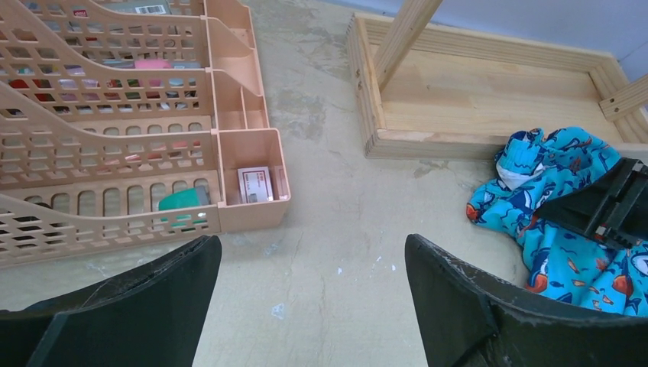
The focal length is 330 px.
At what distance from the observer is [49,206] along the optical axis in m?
0.342

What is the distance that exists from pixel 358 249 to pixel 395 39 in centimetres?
26.9

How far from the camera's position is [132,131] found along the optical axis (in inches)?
15.84

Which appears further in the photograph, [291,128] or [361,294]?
[291,128]

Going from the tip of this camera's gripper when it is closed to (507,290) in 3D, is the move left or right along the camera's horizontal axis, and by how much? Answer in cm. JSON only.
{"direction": "right", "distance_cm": 5.4}

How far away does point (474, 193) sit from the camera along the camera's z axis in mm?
490

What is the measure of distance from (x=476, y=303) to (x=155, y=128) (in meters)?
0.428

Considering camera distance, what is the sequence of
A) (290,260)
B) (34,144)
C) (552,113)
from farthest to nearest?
(552,113), (290,260), (34,144)

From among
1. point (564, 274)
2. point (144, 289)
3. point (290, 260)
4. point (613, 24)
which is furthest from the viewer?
point (613, 24)

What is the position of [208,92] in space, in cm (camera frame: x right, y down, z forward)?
(-14.0, -11.0, 38.1)

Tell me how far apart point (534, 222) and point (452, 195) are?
0.112 metres

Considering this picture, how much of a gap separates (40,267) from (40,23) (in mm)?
226

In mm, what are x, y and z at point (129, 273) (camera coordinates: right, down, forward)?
(-59, 25, 96)

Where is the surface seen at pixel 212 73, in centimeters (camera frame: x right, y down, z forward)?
(-12.7, -12.4, 35.9)

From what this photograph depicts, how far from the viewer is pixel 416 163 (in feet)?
1.614

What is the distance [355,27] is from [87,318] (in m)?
0.534

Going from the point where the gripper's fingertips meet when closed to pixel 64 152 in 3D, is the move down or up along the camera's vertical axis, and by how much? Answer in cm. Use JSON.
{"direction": "up", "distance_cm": 5.8}

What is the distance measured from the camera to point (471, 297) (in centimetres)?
8.2

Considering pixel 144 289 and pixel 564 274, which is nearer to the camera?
pixel 144 289

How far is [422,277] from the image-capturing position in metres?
0.123

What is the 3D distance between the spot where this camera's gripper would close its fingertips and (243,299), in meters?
0.246

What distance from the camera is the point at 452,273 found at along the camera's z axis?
9.6cm

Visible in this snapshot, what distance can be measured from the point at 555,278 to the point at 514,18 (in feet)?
1.750

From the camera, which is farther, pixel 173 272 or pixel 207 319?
pixel 207 319

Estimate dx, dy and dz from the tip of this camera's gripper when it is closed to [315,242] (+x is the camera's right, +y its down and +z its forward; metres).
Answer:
(-0.008, 0.044, 0.256)

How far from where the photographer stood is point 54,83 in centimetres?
33.1

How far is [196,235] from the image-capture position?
0.364 m
